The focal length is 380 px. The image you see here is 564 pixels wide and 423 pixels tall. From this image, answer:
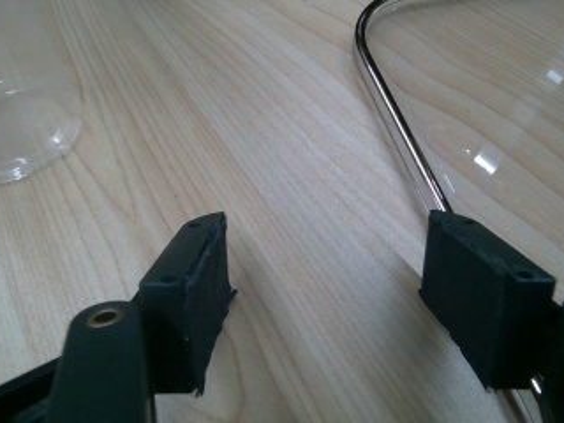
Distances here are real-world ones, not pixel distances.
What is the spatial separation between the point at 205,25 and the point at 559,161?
152mm

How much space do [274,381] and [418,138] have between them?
0.09 metres

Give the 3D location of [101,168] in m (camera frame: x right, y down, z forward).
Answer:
(-0.061, -0.015, 0.132)

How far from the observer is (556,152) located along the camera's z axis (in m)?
0.13

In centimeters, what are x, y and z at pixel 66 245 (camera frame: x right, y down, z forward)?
(-6.5, 1.0, 11.7)

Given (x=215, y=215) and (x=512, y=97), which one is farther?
(x=512, y=97)

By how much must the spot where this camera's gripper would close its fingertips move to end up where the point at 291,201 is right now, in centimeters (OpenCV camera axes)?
(-0.9, -1.0, 1.0)

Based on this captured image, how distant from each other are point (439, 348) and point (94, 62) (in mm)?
167

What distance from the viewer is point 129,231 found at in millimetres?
119

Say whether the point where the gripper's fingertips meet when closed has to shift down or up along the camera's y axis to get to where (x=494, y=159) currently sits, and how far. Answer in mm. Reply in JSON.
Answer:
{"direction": "up", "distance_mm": 24}

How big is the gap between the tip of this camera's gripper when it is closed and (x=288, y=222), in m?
0.01

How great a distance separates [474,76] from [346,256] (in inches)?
3.75

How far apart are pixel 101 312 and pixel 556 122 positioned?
0.508ft

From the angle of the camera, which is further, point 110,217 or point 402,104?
point 402,104

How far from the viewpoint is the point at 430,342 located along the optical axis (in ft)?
0.32

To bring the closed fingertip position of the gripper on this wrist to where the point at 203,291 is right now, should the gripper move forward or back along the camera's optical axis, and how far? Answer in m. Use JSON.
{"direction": "back", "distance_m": 0.040}

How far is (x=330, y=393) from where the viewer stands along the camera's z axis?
3.66 inches

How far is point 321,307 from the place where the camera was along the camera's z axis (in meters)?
0.10

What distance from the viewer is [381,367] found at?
9.5cm

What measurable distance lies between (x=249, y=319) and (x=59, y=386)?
0.06m

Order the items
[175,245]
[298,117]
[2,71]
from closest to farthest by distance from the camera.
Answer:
1. [175,245]
2. [298,117]
3. [2,71]

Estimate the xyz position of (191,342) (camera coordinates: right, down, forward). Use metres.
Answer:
(-0.016, 0.023, 0.066)

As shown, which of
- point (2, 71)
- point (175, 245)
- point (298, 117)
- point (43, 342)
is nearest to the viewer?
point (175, 245)

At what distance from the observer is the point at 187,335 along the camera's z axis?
2.58 inches

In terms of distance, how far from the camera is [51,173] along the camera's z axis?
0.13 m

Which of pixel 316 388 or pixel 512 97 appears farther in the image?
pixel 512 97

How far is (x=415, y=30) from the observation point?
0.17m
